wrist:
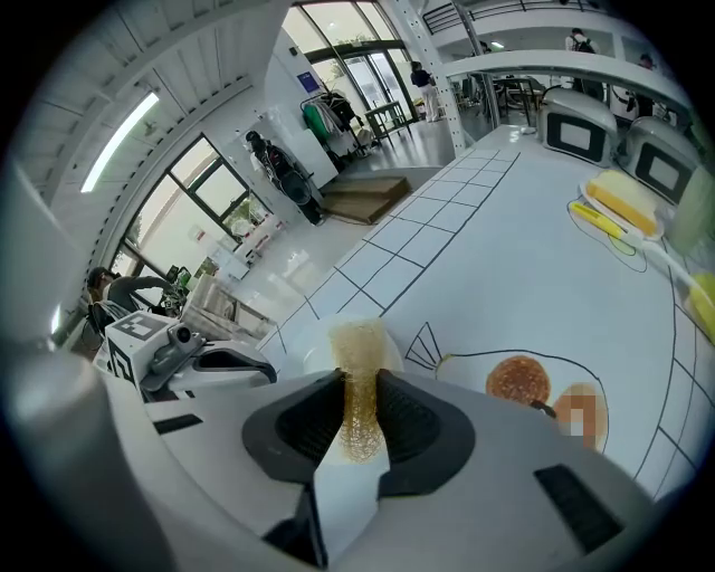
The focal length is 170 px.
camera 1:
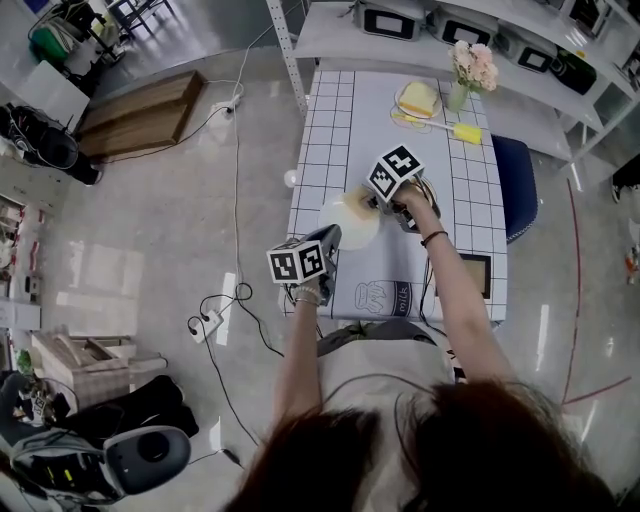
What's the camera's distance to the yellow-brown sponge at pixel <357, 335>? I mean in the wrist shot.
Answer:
Roughly 102 millimeters.
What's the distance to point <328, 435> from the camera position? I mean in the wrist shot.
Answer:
Roughly 76 millimeters.
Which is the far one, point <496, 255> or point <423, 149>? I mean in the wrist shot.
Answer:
Point <423, 149>.
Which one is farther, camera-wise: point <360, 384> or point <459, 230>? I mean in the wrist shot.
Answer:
Point <459, 230>.
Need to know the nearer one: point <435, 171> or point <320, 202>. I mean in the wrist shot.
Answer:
Point <435, 171>.
